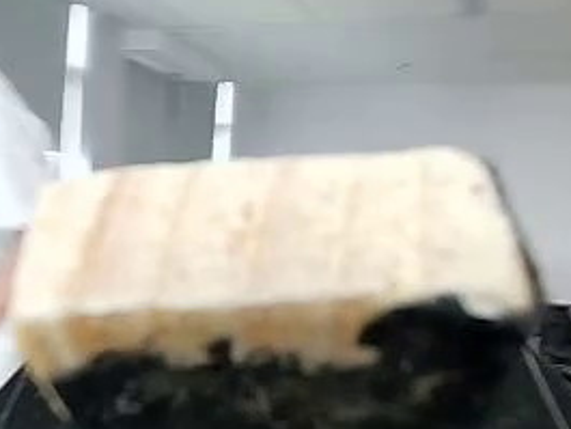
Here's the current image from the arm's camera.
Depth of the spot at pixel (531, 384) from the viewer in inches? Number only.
2.5
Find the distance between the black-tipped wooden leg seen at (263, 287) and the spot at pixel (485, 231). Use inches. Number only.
0.7
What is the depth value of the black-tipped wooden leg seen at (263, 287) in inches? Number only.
1.9
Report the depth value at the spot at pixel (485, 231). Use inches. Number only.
2.1
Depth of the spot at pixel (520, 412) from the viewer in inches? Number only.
2.5
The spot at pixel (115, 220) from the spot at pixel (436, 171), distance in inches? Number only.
1.1
